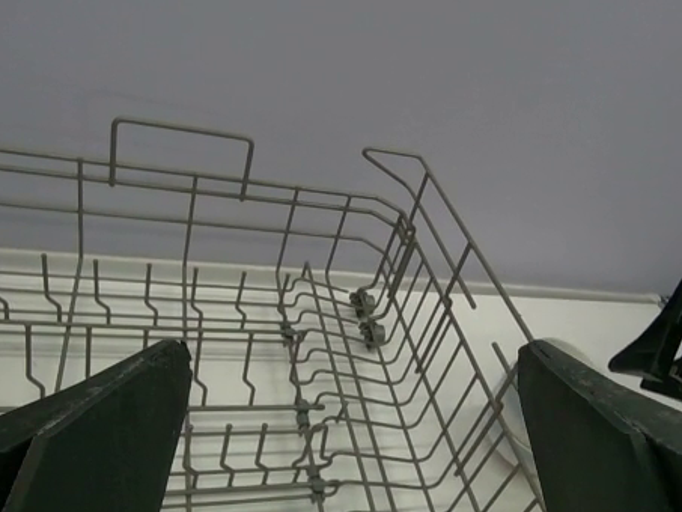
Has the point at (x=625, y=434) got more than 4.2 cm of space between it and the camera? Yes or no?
yes
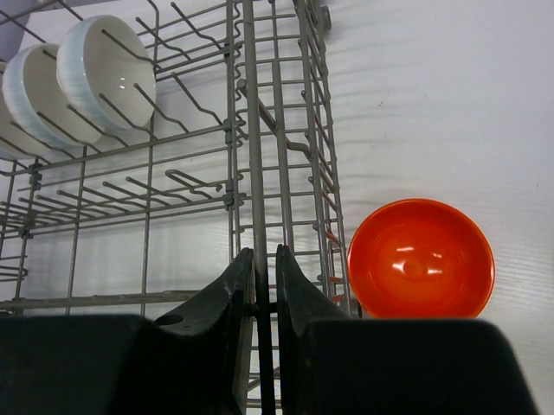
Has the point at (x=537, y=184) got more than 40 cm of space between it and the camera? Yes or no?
no
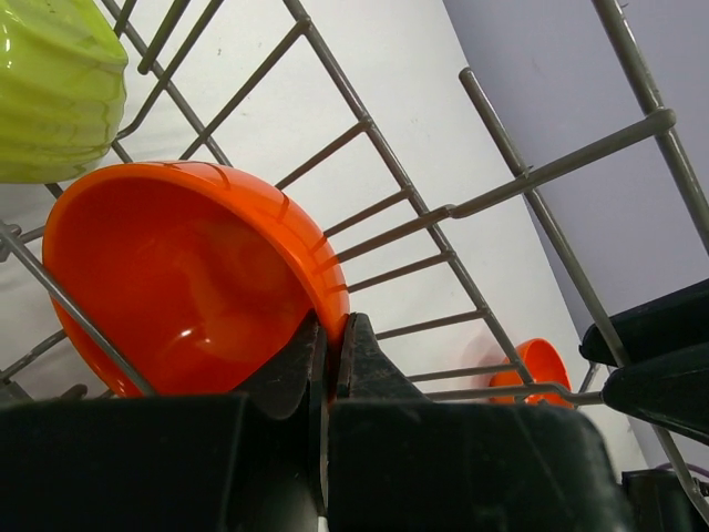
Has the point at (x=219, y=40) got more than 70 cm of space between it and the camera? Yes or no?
no
